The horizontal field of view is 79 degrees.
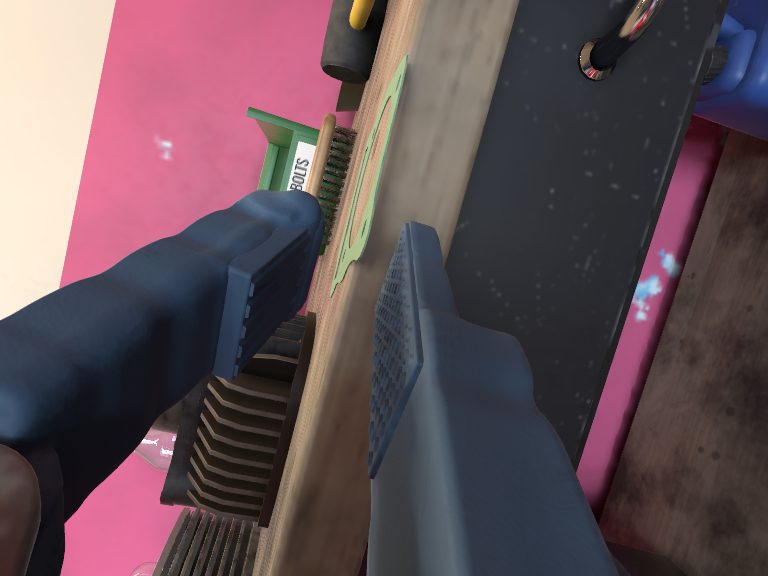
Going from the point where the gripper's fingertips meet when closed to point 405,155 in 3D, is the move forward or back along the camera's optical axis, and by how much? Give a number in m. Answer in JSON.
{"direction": "forward", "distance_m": 0.036}

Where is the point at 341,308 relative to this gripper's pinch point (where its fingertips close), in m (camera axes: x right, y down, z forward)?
(-0.018, 0.015, 0.043)

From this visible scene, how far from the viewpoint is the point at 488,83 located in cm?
18.2

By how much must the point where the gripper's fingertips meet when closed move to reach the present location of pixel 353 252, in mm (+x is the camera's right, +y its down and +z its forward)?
(-13, -7, 35)

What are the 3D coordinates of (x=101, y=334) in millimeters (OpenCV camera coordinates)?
(-38, 6, 63)

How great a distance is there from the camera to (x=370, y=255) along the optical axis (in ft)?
0.605

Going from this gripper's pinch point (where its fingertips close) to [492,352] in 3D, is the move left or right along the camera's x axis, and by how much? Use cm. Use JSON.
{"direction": "right", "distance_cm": 1.8}

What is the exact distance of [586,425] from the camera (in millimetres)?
288

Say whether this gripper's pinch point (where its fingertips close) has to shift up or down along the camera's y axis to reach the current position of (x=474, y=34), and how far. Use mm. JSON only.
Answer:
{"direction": "up", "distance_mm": 89}

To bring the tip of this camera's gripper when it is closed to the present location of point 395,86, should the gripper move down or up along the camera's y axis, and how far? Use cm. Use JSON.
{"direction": "up", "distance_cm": 6.9}

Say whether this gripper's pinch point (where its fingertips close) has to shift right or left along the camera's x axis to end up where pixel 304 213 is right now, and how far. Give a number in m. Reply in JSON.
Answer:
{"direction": "left", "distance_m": 0.021}

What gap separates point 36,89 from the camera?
28.81 inches

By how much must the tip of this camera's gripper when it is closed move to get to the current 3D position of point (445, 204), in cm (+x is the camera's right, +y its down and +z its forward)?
(2.3, -2.6, 4.1)

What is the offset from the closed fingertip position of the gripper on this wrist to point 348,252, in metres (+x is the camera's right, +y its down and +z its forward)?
(-0.016, -0.008, 0.058)

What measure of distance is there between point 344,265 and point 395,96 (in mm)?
74

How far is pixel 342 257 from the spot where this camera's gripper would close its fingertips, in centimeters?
9.0

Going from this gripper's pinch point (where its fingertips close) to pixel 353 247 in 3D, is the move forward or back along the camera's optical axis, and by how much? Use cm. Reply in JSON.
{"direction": "forward", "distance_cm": 4.0}

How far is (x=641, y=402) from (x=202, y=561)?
822 mm

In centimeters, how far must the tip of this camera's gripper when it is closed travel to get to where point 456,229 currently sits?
11.0
